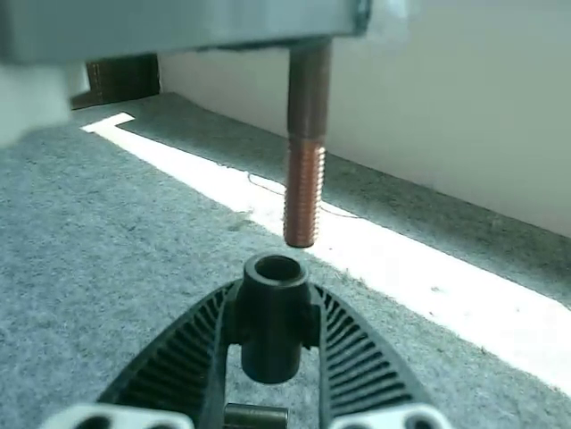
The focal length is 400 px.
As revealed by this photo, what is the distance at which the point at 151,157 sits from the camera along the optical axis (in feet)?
1.674

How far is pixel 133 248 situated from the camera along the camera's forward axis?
1.150 ft

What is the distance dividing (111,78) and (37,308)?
0.519 metres

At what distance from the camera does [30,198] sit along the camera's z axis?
0.408 m

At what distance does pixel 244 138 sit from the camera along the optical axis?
59.1 cm

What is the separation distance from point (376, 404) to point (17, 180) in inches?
19.15

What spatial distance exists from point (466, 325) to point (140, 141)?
0.459m

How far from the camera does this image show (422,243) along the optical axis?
39.0cm

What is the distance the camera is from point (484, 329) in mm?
299

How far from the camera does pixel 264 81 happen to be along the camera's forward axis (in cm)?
59.4

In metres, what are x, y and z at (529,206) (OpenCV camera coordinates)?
(0.250, -0.009, 0.433)

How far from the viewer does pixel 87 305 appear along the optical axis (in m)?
0.291

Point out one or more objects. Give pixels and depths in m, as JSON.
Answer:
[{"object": "short black cylindrical sleeve", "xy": [270, 326], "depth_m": 0.113}]

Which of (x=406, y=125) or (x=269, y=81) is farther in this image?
(x=269, y=81)

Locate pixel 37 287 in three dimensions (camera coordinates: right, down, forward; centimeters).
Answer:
(-19.4, 5.4, 30.2)

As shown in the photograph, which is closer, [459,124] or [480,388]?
[480,388]

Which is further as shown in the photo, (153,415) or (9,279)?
(9,279)

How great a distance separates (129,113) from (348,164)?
0.363 m
